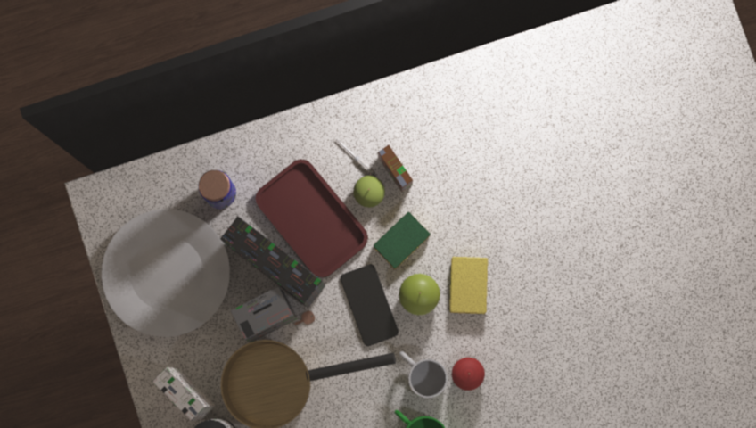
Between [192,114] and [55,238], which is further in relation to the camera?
[55,238]

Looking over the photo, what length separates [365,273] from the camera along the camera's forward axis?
3131 mm

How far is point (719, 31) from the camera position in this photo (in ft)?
10.474

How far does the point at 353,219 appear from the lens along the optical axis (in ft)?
10.276

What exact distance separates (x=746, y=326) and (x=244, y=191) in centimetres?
102.4

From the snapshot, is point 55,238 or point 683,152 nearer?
point 683,152

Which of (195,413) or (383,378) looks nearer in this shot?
(195,413)

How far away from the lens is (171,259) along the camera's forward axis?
10.293 feet

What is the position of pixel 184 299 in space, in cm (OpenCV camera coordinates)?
(-38.1, 16.7, 312.9)

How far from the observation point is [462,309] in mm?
3101

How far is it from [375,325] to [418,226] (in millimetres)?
213

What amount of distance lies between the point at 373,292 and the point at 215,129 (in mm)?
772

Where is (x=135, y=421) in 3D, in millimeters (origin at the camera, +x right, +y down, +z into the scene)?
(-601, 513, 3940)

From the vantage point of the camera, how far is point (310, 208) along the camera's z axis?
3.150m

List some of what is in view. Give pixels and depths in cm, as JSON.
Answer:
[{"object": "sponge", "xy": [468, 285], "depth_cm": 310.6}, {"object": "box", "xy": [273, 261], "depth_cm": 296.6}]

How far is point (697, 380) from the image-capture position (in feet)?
10.225

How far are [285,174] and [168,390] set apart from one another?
0.508 meters

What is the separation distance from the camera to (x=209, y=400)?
3096mm
